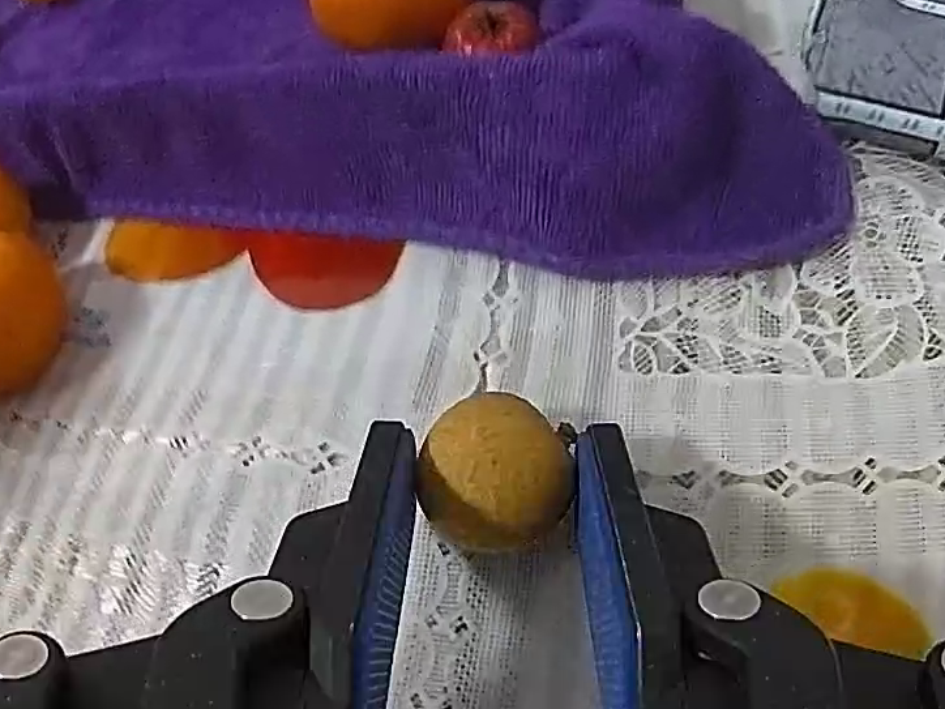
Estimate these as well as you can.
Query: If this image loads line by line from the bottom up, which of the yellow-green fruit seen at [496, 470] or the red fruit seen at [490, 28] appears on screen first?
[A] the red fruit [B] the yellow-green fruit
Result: [B]
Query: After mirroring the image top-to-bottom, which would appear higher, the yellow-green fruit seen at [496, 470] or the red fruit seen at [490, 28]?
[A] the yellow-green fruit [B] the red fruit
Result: [A]
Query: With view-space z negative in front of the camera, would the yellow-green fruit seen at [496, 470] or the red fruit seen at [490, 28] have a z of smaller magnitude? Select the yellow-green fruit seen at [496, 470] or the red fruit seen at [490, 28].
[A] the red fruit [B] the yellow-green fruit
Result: [B]
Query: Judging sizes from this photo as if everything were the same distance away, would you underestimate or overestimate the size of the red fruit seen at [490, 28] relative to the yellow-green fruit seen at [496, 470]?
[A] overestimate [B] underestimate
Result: [B]
